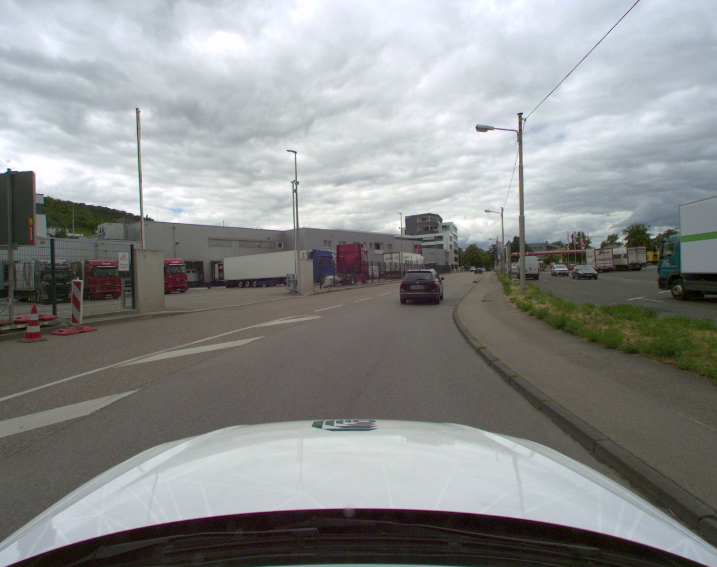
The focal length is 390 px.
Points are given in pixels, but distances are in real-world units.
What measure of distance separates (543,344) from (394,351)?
267 centimetres

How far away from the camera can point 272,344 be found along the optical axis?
821cm

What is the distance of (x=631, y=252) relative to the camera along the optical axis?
6444 cm

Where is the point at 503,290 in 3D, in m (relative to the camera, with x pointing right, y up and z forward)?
(8.37, -0.35, 23.27)

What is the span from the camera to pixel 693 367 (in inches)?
207

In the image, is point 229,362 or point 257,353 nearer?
point 229,362

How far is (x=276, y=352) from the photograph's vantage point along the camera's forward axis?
7382 mm

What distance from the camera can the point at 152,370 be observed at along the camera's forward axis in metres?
5.95

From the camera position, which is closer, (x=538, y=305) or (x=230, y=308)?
(x=538, y=305)

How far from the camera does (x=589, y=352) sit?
638cm

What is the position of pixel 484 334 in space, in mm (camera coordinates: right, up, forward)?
(2703, -1074, 8655)

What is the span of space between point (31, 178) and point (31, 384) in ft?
17.8

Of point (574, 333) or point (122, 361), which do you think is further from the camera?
point (574, 333)

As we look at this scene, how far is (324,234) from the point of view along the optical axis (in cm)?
7431

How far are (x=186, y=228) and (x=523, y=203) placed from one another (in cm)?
5362

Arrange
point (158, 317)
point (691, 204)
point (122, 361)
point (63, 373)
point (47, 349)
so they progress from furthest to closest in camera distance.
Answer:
point (691, 204) → point (158, 317) → point (47, 349) → point (122, 361) → point (63, 373)

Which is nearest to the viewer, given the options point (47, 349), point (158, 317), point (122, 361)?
point (122, 361)

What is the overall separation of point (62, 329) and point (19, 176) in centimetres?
349

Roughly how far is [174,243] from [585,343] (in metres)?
60.2

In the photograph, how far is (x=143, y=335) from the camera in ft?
29.4

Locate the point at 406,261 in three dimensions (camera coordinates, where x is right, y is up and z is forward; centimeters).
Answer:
(712, 347, 6070)

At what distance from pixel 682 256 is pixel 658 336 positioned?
1247cm

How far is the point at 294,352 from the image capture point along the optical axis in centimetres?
735
